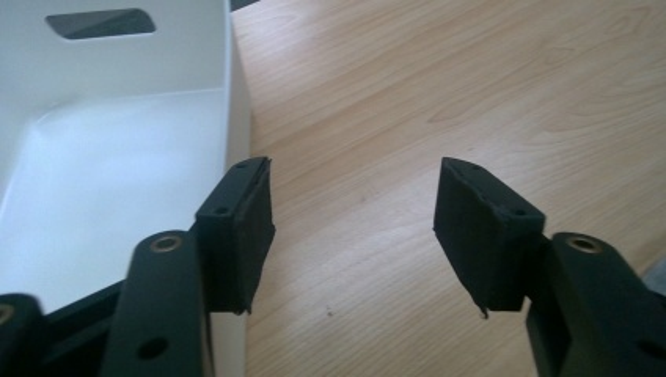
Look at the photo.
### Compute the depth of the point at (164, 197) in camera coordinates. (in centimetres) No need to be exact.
25

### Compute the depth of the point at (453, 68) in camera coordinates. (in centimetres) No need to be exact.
29

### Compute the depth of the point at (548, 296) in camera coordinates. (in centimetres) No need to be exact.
7

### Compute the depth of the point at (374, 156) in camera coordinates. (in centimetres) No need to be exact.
26

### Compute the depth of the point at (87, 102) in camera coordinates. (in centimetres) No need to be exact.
29

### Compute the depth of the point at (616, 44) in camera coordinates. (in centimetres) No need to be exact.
30

